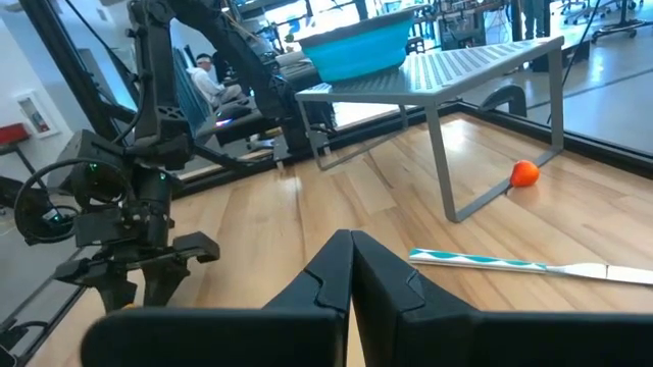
The small orange toy fruit at (524, 176) is on the left or the right of the end effector? Reply in plain English. Answer: From the hand's current position, the small orange toy fruit at (524, 176) is to the right.
how far ahead of the gripper tips is the small orange toy fruit at (524, 176) along its axis
Reply in plain English. Answer: The forward distance from the fingertips along the tool axis to the small orange toy fruit at (524, 176) is 28.5 cm.
